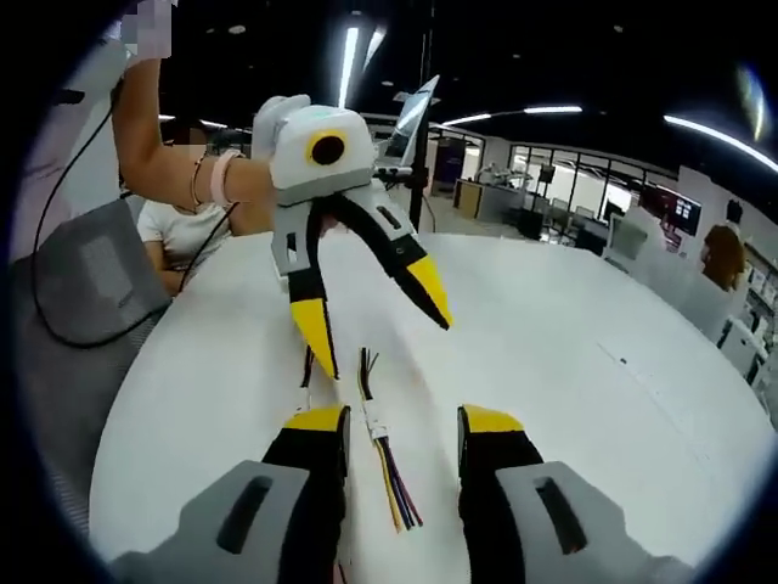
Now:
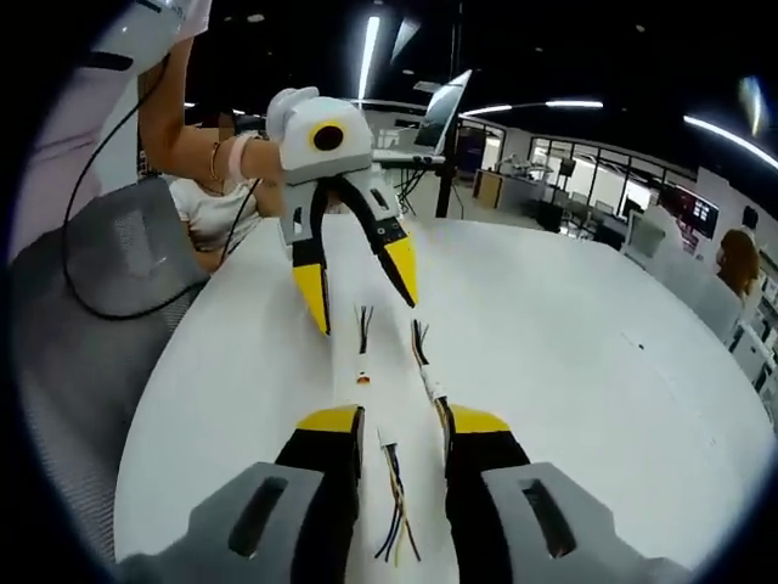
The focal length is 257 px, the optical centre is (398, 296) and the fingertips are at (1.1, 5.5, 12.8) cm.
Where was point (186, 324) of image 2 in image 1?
[153, 343]
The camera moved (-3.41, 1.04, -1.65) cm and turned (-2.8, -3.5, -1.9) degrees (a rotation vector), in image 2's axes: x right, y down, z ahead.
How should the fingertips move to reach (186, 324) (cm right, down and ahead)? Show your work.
In image 1: (153, 343)
Lens distortion: too large to triangulate
Depth ≈ 20.7 cm
Right of the camera ≈ -23.0 cm
Down from the camera ≈ 3.1 cm
Offset = (right, down, depth) − fingertips = (-23.0, 3.1, 20.7) − (1.1, 5.5, 12.8) = (-24.1, -2.4, 7.9) cm
Would closing now pinch that exact spot? no
